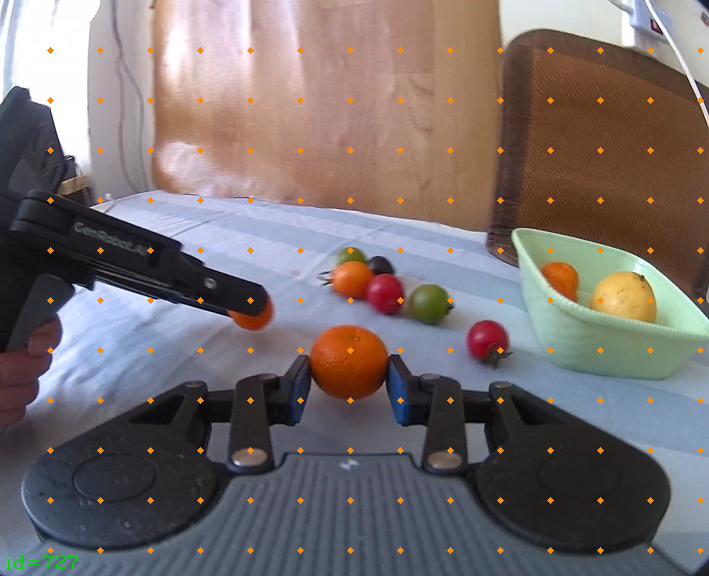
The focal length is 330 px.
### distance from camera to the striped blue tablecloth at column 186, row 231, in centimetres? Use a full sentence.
Relative to the camera, the striped blue tablecloth at column 186, row 231 sits at a depth of 41.0 cm.

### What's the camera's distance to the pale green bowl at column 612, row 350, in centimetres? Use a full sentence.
Relative to the camera, the pale green bowl at column 612, row 350 sits at a depth of 15.8 cm.

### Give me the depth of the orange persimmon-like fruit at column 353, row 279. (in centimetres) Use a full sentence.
The depth at the orange persimmon-like fruit at column 353, row 279 is 25.6 cm.

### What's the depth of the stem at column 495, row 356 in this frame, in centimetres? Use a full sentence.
From the viewpoint of this photo, the stem at column 495, row 356 is 18.5 cm away.

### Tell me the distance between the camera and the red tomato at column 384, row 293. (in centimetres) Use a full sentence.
The distance between the lens and the red tomato at column 384, row 293 is 23.7 cm.

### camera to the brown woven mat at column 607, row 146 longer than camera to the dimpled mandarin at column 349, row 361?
yes

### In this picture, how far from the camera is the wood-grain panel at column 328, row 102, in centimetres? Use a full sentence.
The image puts the wood-grain panel at column 328, row 102 at a depth of 46.6 cm.

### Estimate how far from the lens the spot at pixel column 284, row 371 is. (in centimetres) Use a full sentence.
The image puts the spot at pixel column 284, row 371 at a depth of 19.1 cm.

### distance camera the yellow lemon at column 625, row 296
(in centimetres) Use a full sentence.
From the viewpoint of this photo, the yellow lemon at column 625, row 296 is 17.8 cm away.

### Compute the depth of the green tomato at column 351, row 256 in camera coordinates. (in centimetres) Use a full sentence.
Relative to the camera, the green tomato at column 351, row 256 sits at a depth of 28.9 cm.

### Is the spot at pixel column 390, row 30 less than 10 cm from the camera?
no

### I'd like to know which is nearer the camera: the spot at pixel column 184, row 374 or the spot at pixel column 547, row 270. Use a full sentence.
Of the spot at pixel column 184, row 374 and the spot at pixel column 547, row 270, the one in front from the camera's view is the spot at pixel column 184, row 374.

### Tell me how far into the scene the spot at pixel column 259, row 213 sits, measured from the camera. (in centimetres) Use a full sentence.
The depth at the spot at pixel column 259, row 213 is 49.7 cm.

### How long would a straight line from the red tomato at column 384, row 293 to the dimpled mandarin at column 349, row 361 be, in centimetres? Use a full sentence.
The dimpled mandarin at column 349, row 361 lies at a distance from the red tomato at column 384, row 293 of about 11.6 cm.

